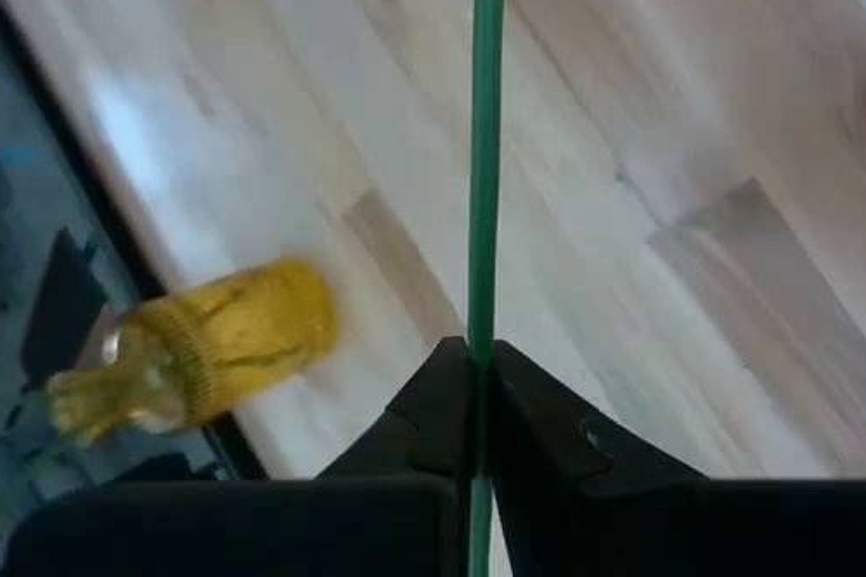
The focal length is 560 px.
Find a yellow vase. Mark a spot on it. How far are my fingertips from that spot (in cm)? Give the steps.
Where the fingertips would meet: pixel (476, 368), depth ≈ 11.0 cm
Yellow vase: pixel (213, 342), depth ≈ 25.5 cm
Ahead = object depth − fingertip depth = 25.5 − 11.0 = 14.5 cm
Right of the fingertips ≈ -10.6 cm
Down from the fingertips ≈ 1.4 cm
Total distance = √(ahead² + right² + down²) = √(14.5² + (-10.6)² + 1.4²) = 18.0 cm
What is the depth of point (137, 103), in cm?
37.1
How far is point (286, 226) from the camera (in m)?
0.314
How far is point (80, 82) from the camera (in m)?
0.407
